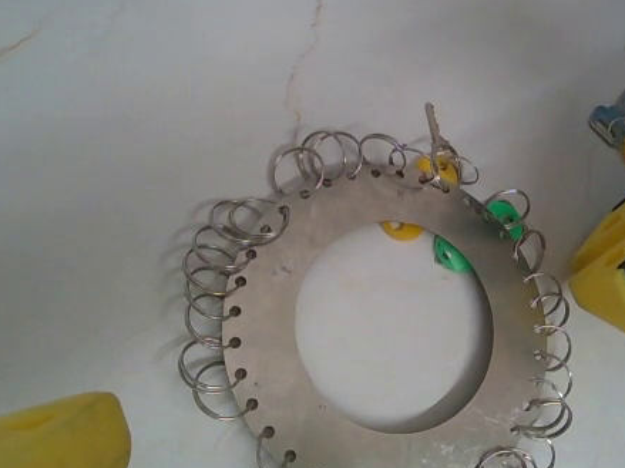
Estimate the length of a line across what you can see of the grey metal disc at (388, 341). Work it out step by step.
Real size ≈ 13.1 cm
Edge pixels: (226, 302), (532, 376)
Apparent size = √((532 - 226)² + (376 - 302)²) = 315 px
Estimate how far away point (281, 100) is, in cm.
25.0
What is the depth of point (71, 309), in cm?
19.2
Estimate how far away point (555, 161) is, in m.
0.301
